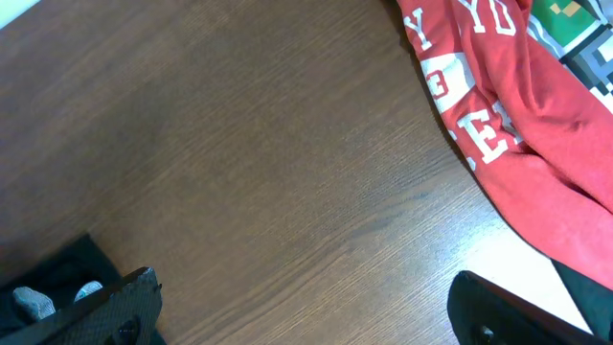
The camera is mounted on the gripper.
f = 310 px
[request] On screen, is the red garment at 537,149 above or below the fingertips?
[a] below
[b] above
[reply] [b]
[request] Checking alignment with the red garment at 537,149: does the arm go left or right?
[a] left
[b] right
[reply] [b]
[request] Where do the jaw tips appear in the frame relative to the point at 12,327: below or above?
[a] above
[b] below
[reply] [a]
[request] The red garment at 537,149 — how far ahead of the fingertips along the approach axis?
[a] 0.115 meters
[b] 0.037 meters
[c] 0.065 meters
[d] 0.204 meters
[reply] [d]
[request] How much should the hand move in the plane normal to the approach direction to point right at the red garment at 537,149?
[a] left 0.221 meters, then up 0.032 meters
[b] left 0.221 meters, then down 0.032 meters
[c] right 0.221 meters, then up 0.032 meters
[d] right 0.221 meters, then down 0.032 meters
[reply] [d]
